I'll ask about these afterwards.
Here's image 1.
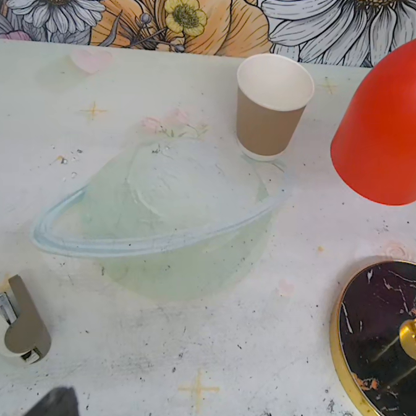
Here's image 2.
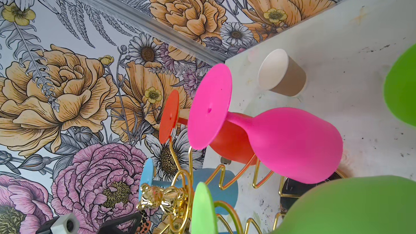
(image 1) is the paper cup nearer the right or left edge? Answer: right
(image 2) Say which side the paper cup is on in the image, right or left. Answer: right
